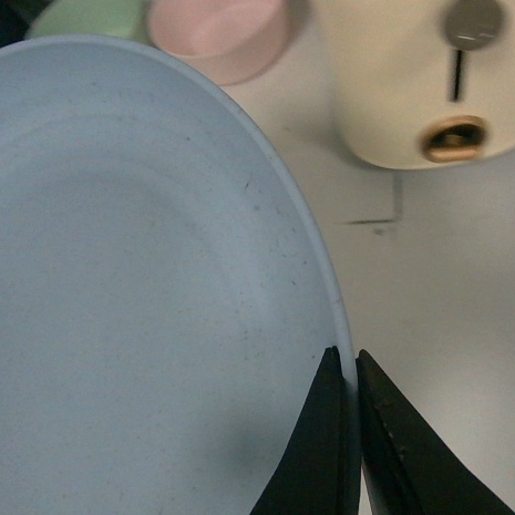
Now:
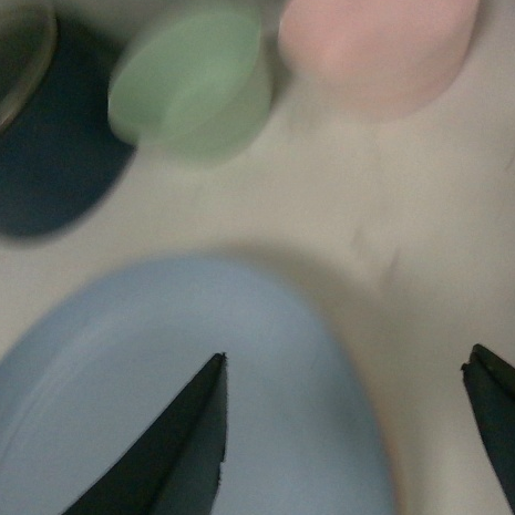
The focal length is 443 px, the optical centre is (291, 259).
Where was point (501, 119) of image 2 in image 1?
[296, 111]
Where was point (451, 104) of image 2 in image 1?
[272, 96]
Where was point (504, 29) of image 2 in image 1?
[319, 46]
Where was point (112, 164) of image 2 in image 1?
hidden
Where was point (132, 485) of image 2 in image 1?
on the gripper
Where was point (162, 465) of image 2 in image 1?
on the gripper
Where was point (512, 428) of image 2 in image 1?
on the gripper
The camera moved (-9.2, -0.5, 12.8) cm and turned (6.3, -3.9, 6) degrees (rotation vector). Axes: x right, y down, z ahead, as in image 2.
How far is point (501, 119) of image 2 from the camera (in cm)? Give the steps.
In image 1: (296, 111)
Lens distortion: small
With the camera's turn undone = (296, 111) rotated by (-6.3, 3.9, -6) degrees = (313, 162)
Shift in x = 313 − 501 = -188 px
Pixels from centre = 313 − 291 = 22 px
Depth = (focal length × move right − pixels from centre × move ahead) ÷ shift = (443 × (-9.2) − 22 × 12.8) ÷ (-188) = (-4075.6 − 281.6) ÷ (-188) = -4357.2 ÷ (-188) = 23.2 cm
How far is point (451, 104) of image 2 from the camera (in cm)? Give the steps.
In image 1: (272, 96)
Lens distortion: small
With the camera's turn undone = (272, 96) rotated by (-6.3, 3.9, -6) degrees = (288, 151)
Shift in x = 288 − 451 = -163 px
Pixels from centre = 288 − 291 = -3 px
Depth = (focal length × move right − pixels from centre × move ahead) ÷ shift = (443 × (-9.2) − (-3) × 12.8) ÷ (-163) = (-4075.6 − (-38.4)) ÷ (-163) = -4037.2 ÷ (-163) = 24.8 cm
